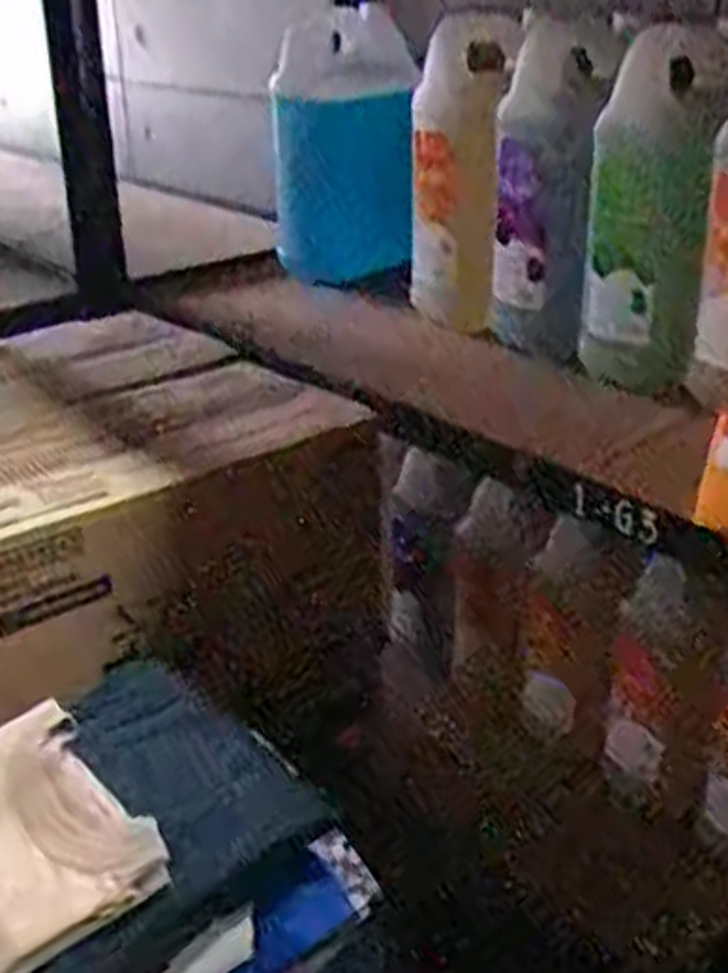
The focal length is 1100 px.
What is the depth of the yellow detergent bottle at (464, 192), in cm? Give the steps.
Endpoints: (475, 10), (440, 325)
Physical span ≈ 34.5 cm
Span in pixels = √((475 - 440)² + (325 - 10)²) = 317 px
Depth = focal length · physical span / span in pixels = 1100 · 34.5 / 317 = 119.7 cm
